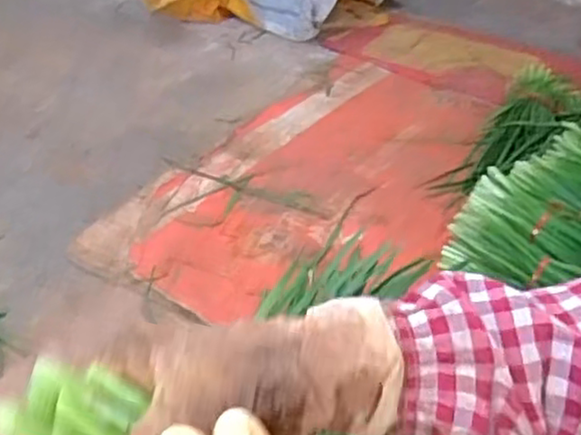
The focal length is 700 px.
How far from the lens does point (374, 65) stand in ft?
5.043

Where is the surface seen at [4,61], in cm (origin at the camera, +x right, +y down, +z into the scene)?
(-57.1, -31.0, 132.3)

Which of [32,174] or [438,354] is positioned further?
[32,174]

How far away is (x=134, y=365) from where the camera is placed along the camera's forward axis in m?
0.286

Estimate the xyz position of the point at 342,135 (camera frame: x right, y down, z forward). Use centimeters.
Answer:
(9.5, -15.6, 131.4)

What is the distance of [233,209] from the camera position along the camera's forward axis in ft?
3.548

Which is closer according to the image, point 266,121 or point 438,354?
point 438,354

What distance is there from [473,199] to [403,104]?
1.388 ft

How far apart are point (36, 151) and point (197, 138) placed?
285 mm

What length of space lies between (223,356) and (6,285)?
0.710m

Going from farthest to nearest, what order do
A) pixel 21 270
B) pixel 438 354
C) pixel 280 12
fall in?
pixel 280 12 > pixel 21 270 > pixel 438 354

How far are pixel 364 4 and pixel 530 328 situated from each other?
62.82 inches

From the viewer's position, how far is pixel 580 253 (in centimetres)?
103.0

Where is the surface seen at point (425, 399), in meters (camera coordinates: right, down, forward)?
(0.057, 0.078, 0.315)

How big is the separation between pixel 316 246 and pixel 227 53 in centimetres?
65.5

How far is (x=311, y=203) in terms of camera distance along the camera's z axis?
1.130 meters

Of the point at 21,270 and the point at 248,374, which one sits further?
the point at 21,270

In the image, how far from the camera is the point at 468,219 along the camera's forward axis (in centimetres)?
97.9

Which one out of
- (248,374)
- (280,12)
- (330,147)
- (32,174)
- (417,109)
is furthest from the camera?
(280,12)

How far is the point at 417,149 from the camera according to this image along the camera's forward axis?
4.267 ft

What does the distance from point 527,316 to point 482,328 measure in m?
0.021

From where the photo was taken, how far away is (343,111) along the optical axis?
1.380m

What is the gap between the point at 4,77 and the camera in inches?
51.55
